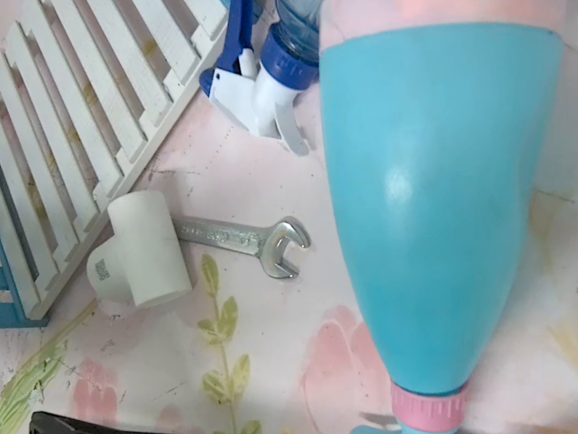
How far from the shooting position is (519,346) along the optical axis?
7.65 inches

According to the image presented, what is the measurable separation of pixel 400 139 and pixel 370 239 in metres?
0.034

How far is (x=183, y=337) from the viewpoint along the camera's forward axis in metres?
0.315

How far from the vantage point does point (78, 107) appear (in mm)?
382

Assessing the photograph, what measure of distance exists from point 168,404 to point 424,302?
216mm

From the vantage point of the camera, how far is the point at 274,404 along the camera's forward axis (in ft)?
0.871

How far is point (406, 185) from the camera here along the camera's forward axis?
0.153 m

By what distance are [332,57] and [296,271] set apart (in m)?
0.126

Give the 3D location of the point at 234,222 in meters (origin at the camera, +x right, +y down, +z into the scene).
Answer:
(-0.031, 0.004, 0.300)

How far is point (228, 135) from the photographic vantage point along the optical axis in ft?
1.023

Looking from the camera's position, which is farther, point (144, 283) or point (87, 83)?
point (87, 83)

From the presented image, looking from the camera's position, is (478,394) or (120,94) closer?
(478,394)

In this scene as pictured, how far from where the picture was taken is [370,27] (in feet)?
0.499

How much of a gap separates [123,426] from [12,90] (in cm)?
28.5

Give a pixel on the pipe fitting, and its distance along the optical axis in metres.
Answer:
(140, 251), 0.294 metres

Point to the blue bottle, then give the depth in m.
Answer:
[430,184], 0.150 m

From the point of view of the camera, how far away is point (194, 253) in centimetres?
31.8

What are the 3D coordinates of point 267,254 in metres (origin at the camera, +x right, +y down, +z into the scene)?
(-0.011, 0.020, 0.274)

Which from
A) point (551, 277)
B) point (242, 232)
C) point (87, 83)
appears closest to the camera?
point (551, 277)
